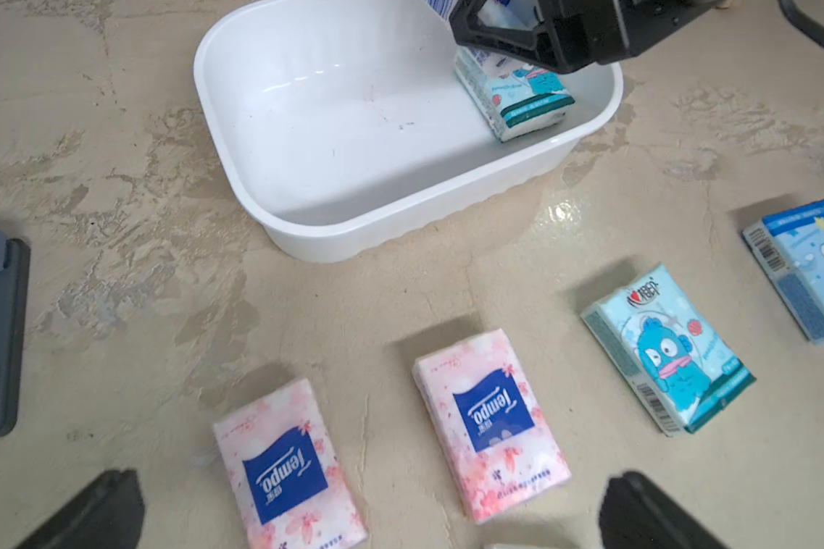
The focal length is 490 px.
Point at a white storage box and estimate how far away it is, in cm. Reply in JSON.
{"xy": [356, 145], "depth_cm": 33.6}
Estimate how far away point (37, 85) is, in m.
0.353
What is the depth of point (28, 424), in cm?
25.5
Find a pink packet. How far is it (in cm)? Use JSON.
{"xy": [304, 523], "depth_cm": 21.4}
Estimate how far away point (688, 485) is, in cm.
25.4
